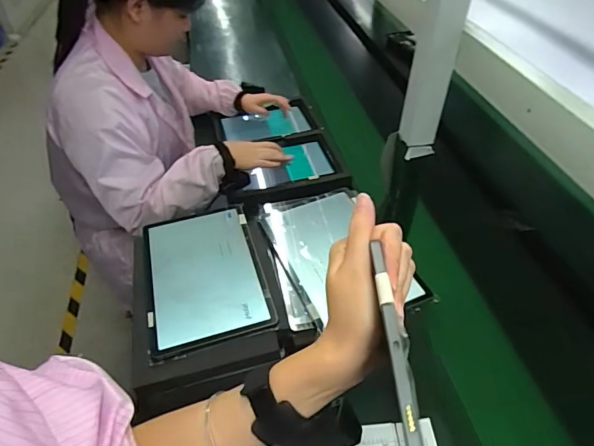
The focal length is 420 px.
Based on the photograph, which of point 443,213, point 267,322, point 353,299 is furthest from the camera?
point 443,213

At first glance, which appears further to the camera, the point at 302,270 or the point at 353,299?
the point at 302,270

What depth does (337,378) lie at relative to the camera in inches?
11.53

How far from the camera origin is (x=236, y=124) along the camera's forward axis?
1.299 m

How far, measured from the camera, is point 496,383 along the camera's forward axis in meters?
0.668

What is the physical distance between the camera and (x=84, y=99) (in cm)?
84.0

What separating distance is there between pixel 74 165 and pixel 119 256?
27.2cm

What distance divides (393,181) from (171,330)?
1.362 ft

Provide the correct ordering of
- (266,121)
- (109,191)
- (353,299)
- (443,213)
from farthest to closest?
(266,121) → (443,213) → (109,191) → (353,299)

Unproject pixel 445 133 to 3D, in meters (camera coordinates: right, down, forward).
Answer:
(0.386, -0.233, 1.101)

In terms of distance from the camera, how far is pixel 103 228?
107.3cm

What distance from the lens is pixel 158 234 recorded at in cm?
70.4

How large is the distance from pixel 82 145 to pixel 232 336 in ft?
1.868

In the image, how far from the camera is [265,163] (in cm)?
89.8

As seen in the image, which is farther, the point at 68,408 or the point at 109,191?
the point at 109,191

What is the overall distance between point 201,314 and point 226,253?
0.111 meters

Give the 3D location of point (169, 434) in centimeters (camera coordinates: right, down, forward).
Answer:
(-9.9, 16.6, 33.2)

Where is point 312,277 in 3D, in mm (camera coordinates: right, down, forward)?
(22, 79, 611)

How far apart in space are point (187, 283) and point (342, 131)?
136.5 centimetres

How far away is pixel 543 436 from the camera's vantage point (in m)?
0.613

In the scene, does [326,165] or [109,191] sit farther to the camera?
[326,165]

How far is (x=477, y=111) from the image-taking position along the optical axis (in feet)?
3.440

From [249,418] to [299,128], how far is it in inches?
41.99
